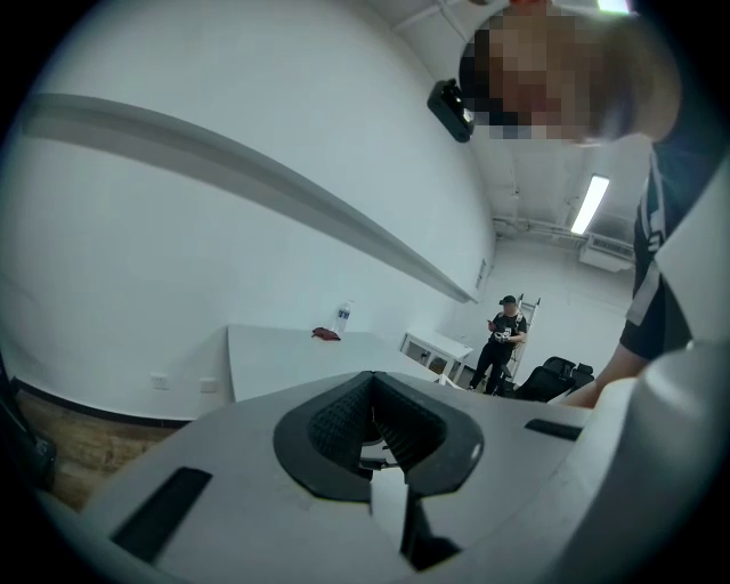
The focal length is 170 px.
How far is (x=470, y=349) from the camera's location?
5.850 feet

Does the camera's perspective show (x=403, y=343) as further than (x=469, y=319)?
No

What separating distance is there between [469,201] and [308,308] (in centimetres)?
199.7

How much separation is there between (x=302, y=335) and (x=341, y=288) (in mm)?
354

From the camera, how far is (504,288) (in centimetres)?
296.7

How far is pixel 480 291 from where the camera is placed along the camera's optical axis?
302.5 centimetres

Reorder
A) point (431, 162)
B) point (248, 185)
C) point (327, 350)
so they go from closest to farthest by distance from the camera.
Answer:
point (248, 185), point (327, 350), point (431, 162)

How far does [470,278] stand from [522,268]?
1.731 meters

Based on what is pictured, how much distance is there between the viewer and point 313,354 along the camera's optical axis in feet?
2.364

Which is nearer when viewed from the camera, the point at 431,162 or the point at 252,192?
the point at 252,192

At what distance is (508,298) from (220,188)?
2.816 metres

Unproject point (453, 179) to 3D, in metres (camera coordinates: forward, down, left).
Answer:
(1.296, -0.999, -0.786)

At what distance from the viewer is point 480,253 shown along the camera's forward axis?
2.405 metres

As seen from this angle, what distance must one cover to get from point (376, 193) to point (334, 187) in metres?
0.249

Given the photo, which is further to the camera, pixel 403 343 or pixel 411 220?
pixel 403 343

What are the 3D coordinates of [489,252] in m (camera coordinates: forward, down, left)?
(2.870, -0.732, -2.390)

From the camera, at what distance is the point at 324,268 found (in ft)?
2.974

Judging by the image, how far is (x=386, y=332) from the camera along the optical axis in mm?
1465

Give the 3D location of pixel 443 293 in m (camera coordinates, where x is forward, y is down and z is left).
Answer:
(2.061, 0.041, -0.971)

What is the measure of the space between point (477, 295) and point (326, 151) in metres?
3.295

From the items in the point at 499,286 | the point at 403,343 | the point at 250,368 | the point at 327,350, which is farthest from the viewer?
the point at 499,286

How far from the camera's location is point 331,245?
0.892 metres

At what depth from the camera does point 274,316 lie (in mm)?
790
